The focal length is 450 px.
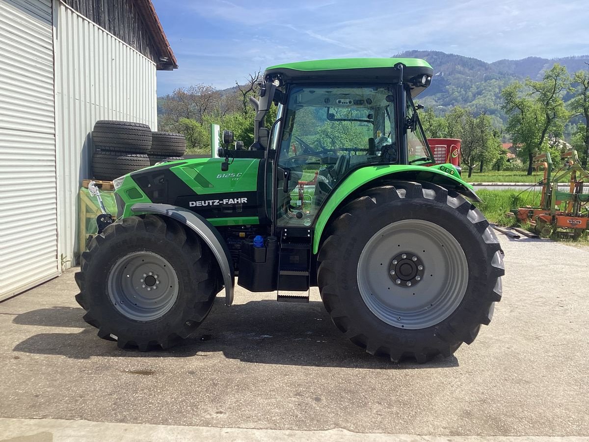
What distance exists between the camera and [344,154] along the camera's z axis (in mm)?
4270

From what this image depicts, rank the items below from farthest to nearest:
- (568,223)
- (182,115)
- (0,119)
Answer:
(182,115), (568,223), (0,119)

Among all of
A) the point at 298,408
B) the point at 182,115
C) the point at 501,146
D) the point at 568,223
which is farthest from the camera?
the point at 501,146

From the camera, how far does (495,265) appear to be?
3.83 metres

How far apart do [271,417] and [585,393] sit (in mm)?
2414

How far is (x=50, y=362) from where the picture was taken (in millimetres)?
3812

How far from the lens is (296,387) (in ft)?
11.3

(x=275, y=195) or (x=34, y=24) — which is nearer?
(x=275, y=195)

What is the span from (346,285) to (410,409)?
109cm

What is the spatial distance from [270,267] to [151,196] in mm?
1458

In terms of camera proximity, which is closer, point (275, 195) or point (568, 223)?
point (275, 195)

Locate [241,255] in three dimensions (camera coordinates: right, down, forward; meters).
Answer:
(-0.52, 0.34, 4.43)

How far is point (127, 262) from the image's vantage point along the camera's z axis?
4.17 metres

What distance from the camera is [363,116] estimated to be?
426 cm

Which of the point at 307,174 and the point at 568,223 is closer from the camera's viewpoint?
the point at 307,174

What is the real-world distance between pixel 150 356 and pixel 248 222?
1541 mm

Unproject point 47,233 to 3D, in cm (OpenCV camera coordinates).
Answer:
(-369, 18, 675)

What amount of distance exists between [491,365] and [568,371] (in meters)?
0.61

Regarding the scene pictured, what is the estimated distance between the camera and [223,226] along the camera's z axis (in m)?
4.63

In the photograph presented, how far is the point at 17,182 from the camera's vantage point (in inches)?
237

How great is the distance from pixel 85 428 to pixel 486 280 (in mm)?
3221

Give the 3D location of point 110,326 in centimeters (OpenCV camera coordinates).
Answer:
(-165, 95, 405)

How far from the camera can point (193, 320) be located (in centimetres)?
401
